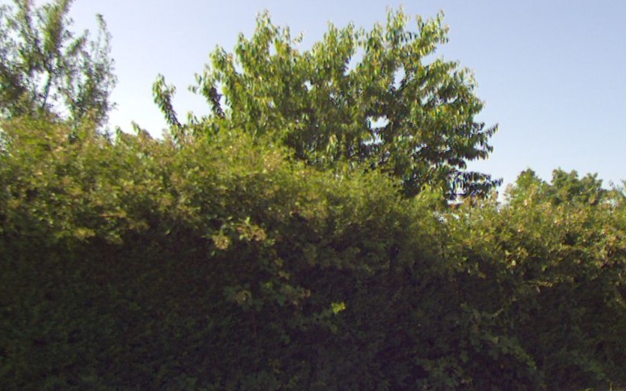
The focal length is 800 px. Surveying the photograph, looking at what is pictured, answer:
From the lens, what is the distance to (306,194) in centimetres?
984

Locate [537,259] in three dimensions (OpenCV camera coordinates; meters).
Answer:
(3.50, 0.95, 12.38)

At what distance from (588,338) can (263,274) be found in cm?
620

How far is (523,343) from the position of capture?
36.6 feet

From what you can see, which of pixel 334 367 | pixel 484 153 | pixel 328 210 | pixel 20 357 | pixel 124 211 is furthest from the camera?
pixel 484 153

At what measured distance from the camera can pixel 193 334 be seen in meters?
8.79

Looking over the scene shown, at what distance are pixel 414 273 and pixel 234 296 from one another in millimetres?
3329

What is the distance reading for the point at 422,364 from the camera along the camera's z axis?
35.6ft

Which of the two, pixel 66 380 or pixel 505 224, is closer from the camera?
pixel 66 380

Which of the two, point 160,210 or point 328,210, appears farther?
point 328,210

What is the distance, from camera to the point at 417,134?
49.1 feet

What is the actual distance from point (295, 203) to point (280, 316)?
4.26ft

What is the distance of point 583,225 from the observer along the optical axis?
13.4 meters

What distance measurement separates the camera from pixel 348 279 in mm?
10096

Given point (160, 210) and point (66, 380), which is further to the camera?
point (160, 210)

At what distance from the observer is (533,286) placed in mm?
12131

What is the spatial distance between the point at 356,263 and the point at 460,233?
98.3 inches

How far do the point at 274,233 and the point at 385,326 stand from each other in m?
2.16

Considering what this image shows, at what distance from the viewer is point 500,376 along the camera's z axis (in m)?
11.7

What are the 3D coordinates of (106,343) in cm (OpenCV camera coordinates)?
(-213, 146, 819)

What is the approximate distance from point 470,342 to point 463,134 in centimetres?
502

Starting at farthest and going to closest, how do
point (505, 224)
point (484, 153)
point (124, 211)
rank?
point (484, 153) > point (505, 224) > point (124, 211)

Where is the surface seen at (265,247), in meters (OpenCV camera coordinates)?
(-0.55, 0.58, 9.29)
